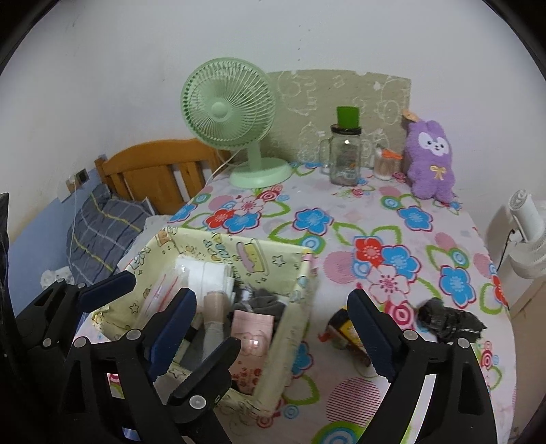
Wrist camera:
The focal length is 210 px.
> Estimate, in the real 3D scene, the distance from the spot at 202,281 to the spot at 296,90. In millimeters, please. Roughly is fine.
That's roughly 535 mm.
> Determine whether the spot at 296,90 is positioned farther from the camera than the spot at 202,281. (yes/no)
Yes
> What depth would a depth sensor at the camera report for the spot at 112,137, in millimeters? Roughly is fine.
The camera is 768 mm from the spot at 112,137.
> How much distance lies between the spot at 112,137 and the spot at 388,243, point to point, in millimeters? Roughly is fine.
I'd say 1228 mm.
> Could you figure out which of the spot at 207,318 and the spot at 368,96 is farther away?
Farther: the spot at 368,96
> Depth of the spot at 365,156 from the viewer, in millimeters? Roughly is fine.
Looks like 536 mm.
